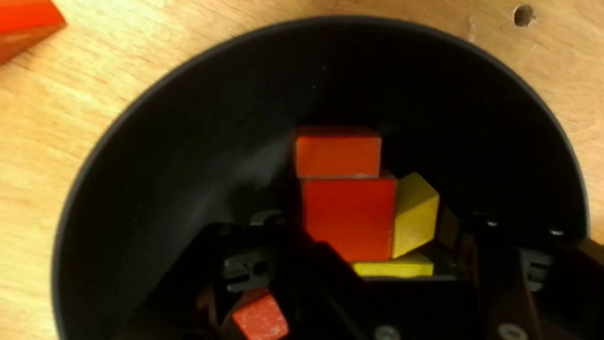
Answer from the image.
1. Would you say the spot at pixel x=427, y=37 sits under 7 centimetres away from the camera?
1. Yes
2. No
2
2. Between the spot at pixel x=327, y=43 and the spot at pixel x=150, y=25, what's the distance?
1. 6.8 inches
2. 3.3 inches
2
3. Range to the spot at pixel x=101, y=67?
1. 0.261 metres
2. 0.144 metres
2
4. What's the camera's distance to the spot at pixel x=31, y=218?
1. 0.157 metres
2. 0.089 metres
1
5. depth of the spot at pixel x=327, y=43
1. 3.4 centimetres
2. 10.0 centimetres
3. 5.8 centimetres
2
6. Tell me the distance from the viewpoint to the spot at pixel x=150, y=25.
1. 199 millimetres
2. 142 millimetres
2
